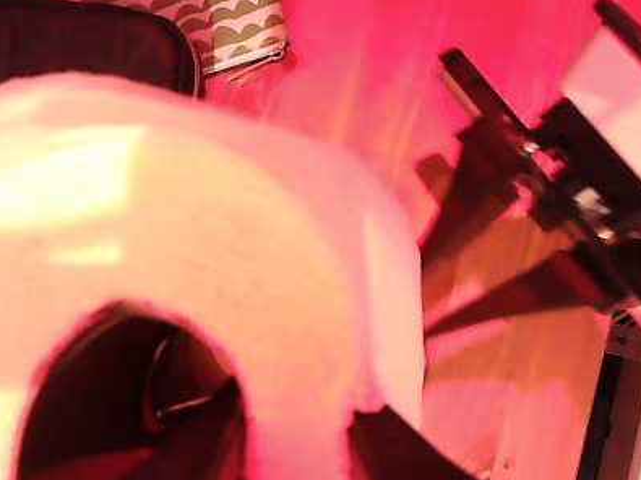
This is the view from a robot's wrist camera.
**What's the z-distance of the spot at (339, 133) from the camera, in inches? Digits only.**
17.8

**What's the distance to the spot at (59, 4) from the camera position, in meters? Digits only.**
0.423

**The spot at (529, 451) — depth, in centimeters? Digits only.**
41.2

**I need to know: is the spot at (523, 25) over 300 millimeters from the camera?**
yes

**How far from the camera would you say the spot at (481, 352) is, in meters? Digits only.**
0.423

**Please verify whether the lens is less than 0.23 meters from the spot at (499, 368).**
no

